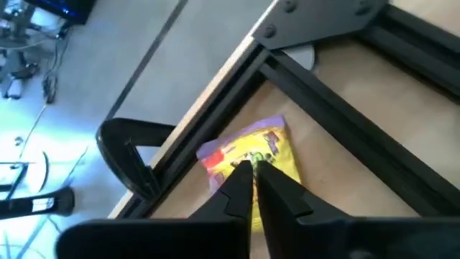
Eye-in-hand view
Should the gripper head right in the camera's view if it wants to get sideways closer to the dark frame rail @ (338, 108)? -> Yes.
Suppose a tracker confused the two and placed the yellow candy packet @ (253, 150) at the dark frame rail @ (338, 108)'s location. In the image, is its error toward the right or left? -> Right.
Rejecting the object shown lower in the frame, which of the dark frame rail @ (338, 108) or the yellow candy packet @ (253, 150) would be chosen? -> The dark frame rail.
